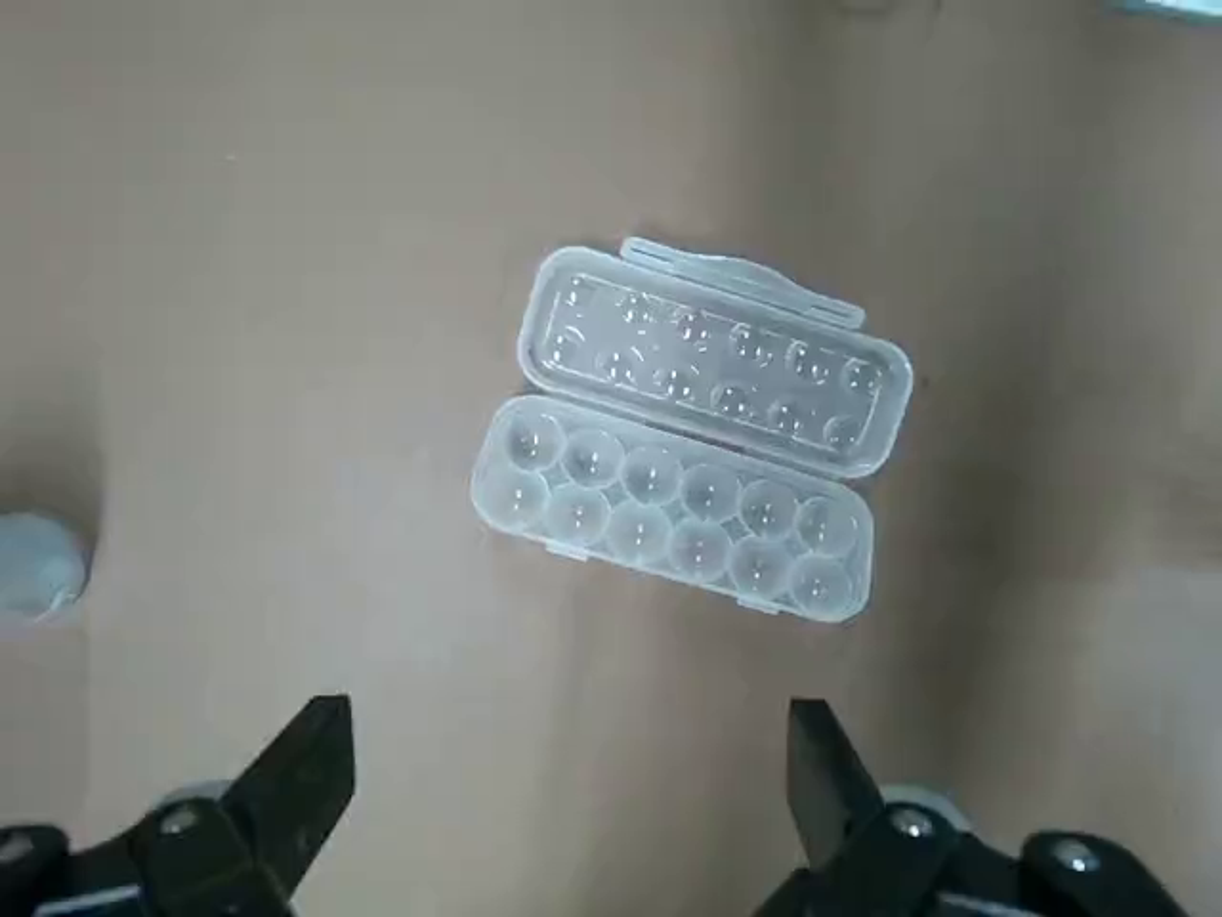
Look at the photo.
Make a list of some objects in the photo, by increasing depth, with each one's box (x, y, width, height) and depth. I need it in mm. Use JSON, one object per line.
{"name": "light blue object", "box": [0, 514, 88, 111], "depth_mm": 563}
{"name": "clear plastic egg container", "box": [472, 395, 401, 228], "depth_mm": 570}
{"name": "clear plastic egg container", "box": [517, 239, 396, 239], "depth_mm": 587}
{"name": "light blue object", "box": [472, 239, 441, 384], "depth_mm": 590}

